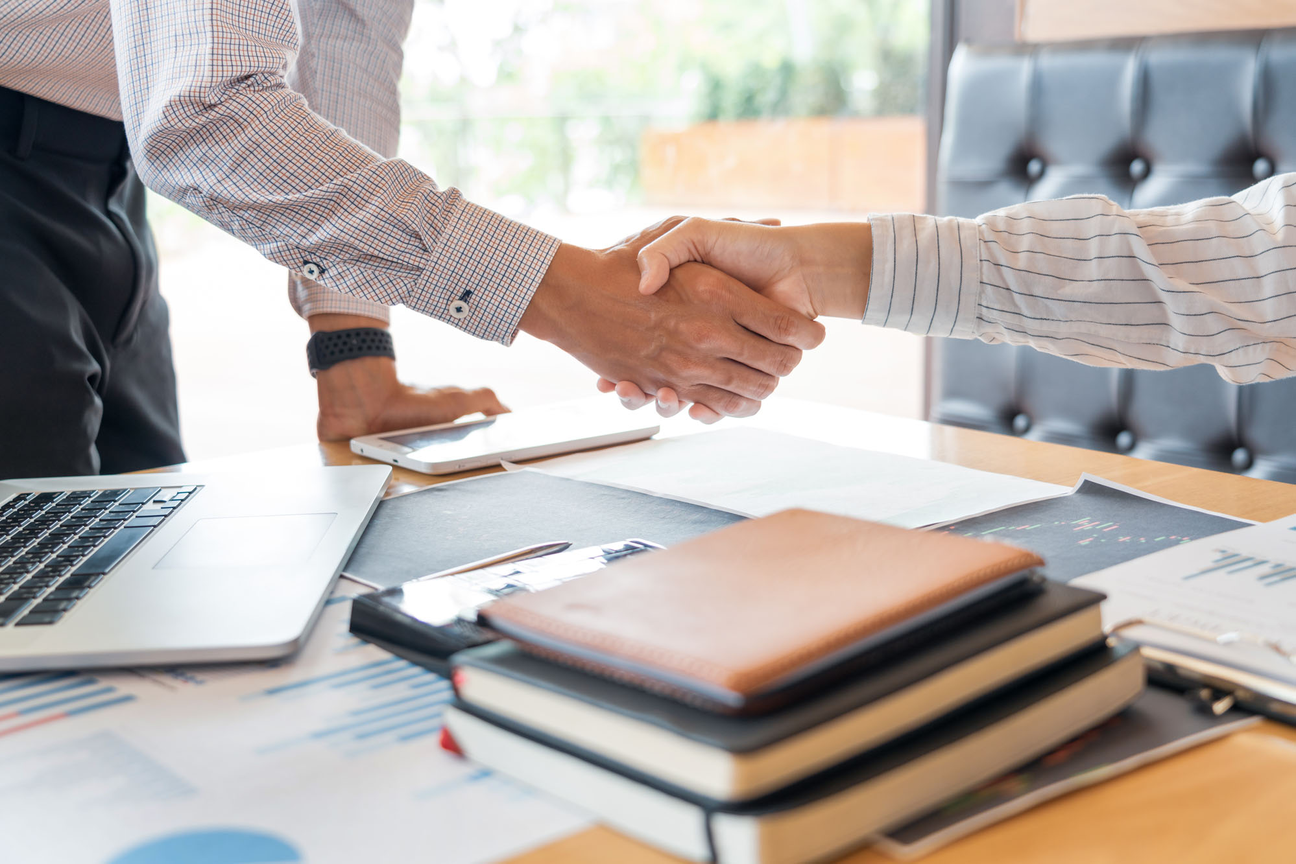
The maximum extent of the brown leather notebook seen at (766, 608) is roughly 0.193 m.
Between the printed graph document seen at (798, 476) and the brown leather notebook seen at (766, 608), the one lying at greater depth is the printed graph document.
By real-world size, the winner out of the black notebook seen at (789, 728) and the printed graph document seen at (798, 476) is the printed graph document.
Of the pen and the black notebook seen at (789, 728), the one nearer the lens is the black notebook.
